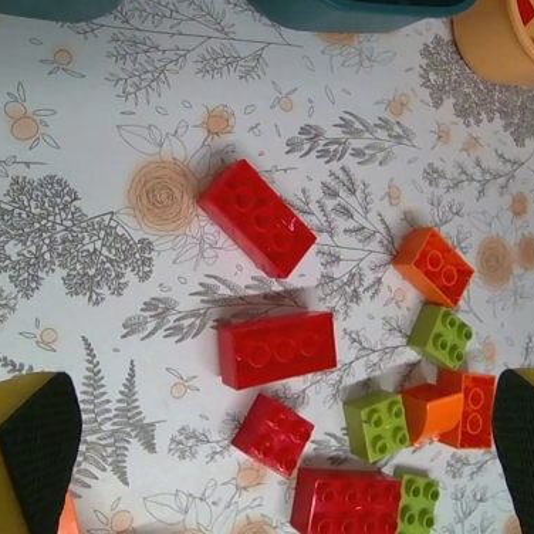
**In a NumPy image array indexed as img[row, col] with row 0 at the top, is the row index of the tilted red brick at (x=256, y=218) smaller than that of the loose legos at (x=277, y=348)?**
yes

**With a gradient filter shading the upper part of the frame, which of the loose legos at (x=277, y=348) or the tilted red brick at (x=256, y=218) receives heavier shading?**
the tilted red brick

